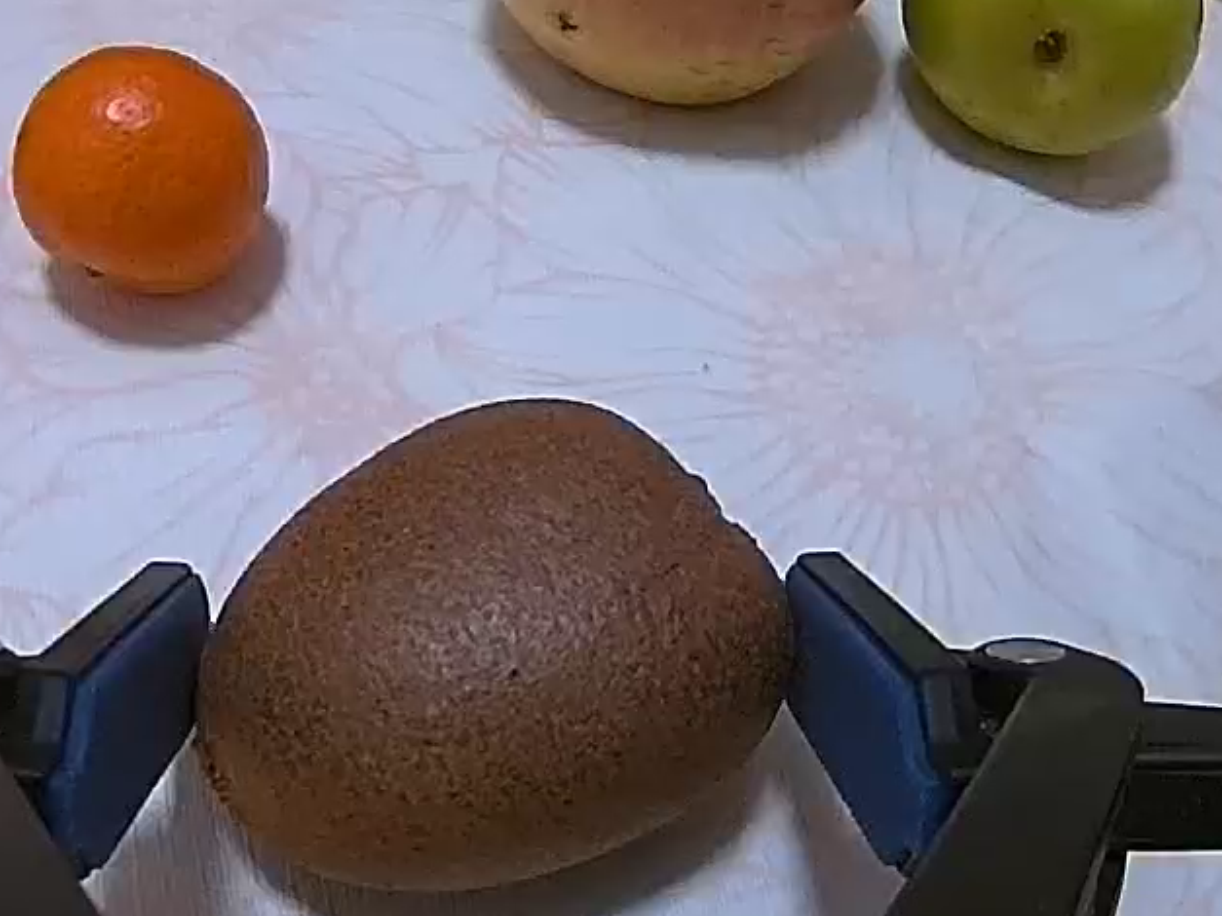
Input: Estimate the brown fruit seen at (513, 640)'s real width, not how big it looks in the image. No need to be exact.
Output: The brown fruit seen at (513, 640) is roughly 2 inches across.
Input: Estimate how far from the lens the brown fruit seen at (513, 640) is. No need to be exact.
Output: Relative to the camera, the brown fruit seen at (513, 640) sits at a depth of 5 inches.
